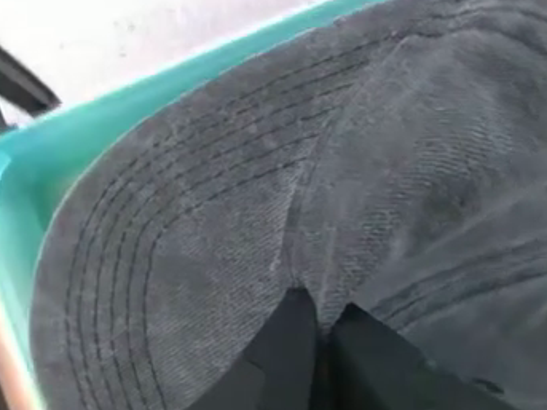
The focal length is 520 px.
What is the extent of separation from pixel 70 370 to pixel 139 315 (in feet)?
0.077

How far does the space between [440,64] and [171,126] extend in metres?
0.067

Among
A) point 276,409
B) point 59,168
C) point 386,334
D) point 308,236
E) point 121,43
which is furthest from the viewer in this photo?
point 121,43

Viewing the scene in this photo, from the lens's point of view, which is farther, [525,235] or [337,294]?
[525,235]

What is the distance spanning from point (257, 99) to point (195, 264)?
45 mm

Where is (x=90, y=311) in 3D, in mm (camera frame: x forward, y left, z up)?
(130, 47, -27)

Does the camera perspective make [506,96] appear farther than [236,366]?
Yes

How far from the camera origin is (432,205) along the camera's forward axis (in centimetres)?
11.2

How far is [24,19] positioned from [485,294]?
1.296 m

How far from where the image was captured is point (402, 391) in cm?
6.4

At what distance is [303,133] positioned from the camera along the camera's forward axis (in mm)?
130

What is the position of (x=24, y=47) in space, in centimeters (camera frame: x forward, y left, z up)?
(116.9, 57.0, 36.1)

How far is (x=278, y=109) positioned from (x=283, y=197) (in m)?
0.023

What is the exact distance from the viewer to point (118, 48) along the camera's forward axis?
116.2 centimetres

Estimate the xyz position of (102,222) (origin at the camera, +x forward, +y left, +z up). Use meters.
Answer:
(0.131, 0.044, -0.005)

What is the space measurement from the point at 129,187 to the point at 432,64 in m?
0.080

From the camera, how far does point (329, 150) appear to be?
12.4cm

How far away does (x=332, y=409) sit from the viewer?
3.56 inches

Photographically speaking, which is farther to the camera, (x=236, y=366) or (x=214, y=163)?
(x=214, y=163)

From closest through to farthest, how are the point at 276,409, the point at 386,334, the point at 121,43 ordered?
the point at 276,409
the point at 386,334
the point at 121,43

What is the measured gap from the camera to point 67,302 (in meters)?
0.131

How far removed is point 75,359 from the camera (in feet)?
0.430

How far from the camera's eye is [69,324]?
0.429 ft
